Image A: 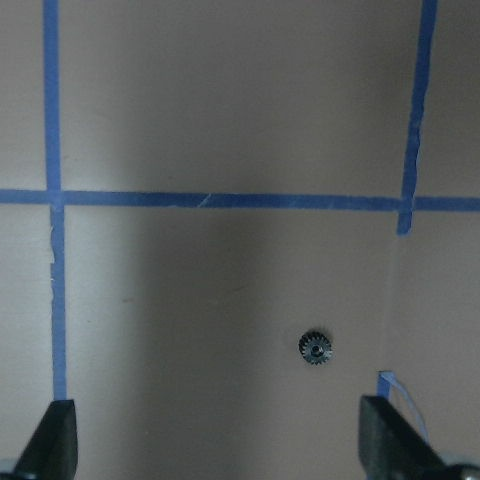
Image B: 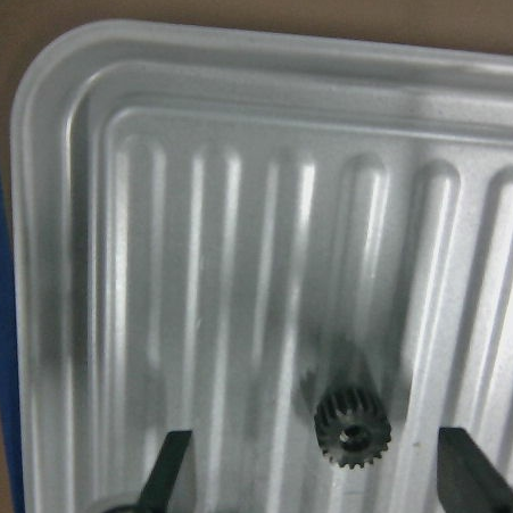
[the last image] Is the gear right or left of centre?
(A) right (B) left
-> A
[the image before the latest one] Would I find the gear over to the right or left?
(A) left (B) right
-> B
